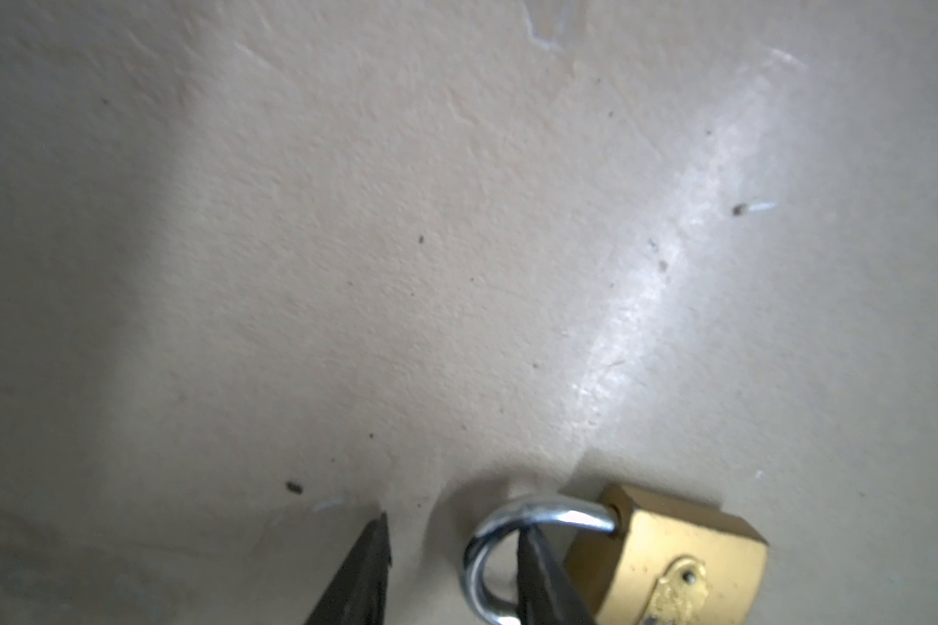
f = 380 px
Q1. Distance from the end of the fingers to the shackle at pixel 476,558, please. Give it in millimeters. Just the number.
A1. 7

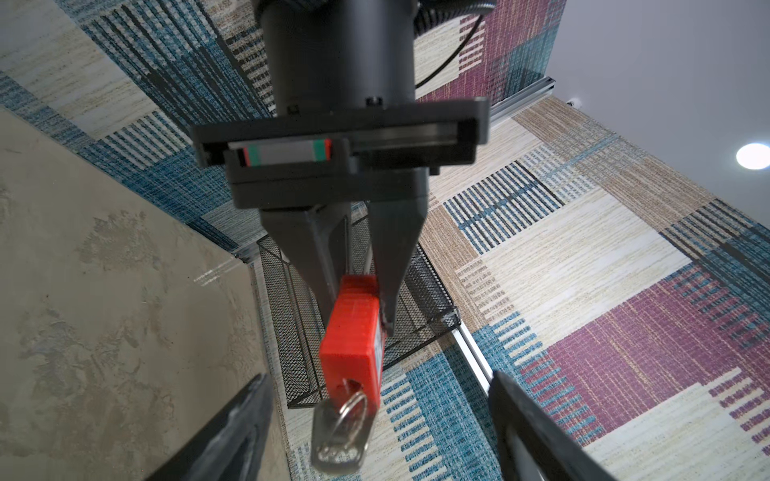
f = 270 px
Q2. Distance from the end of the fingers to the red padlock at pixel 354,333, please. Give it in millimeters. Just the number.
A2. 21

